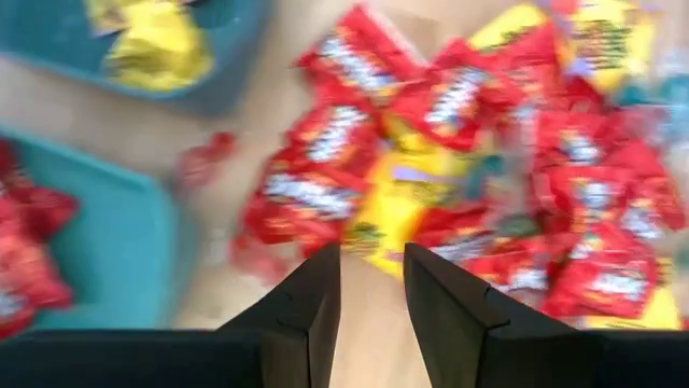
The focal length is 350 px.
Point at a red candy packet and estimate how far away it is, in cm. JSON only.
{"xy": [364, 54], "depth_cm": 24.6}
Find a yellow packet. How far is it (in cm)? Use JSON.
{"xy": [158, 60], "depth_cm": 22.4}
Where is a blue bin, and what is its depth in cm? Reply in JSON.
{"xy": [48, 39], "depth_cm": 24.2}
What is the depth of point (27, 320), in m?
0.217
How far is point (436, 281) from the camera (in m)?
0.079
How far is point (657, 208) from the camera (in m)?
0.237
